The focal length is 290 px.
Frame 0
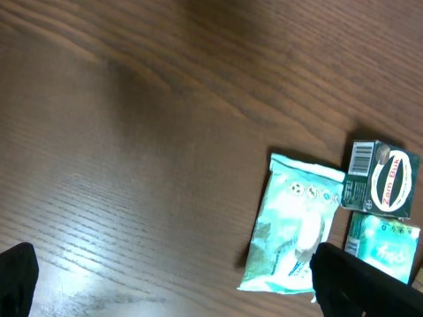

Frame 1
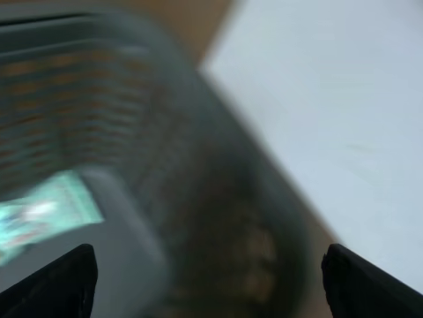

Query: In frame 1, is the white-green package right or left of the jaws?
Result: Left.
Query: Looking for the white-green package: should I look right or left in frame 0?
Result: Right.
